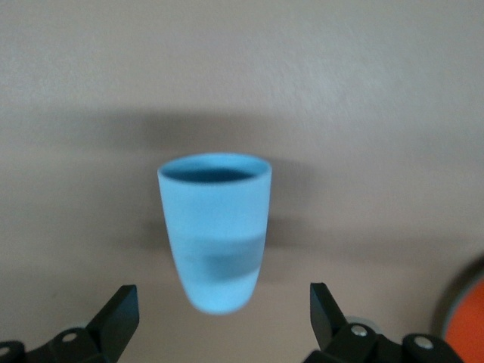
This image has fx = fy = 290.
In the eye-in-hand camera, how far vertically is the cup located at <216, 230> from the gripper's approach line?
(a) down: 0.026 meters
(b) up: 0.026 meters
(b)
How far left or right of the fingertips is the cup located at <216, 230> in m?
Left: 0.006 meters.
